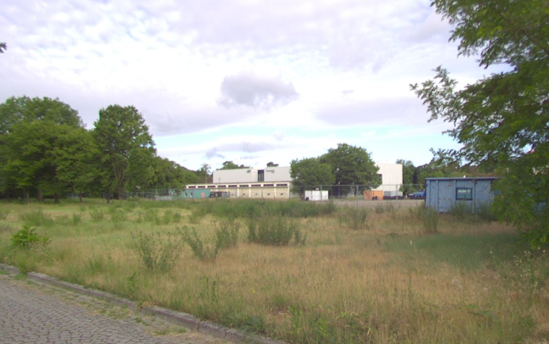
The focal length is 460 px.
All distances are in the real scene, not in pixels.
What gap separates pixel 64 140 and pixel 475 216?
186ft

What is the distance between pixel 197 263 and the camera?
33.4ft

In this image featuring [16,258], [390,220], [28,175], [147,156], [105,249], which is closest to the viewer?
[16,258]

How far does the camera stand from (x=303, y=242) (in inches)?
493

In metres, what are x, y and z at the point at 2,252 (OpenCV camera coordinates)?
(-6.45, 1.86, 11.35)

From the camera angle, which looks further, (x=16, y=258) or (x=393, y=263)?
(x=16, y=258)

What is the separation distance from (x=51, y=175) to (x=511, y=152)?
68.3 meters

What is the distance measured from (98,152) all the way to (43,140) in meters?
15.7

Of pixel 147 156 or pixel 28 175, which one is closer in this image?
pixel 147 156

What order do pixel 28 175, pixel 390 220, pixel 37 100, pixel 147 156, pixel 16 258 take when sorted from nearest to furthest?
1. pixel 16 258
2. pixel 390 220
3. pixel 147 156
4. pixel 28 175
5. pixel 37 100

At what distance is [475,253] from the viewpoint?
882 cm

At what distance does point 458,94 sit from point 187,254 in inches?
290

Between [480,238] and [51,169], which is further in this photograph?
[51,169]

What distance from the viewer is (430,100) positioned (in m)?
9.84

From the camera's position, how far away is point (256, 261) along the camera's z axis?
9815 millimetres

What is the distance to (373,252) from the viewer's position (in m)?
10.1

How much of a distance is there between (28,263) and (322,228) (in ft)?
33.0

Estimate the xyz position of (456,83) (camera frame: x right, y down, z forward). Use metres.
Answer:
(3.99, -1.89, 9.87)

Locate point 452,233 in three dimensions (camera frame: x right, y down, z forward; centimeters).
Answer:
(524, 174, 1316)

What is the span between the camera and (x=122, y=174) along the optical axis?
192 feet

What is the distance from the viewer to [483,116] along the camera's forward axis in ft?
30.3

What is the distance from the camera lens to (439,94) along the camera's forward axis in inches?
381

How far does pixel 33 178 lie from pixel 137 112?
65.9ft
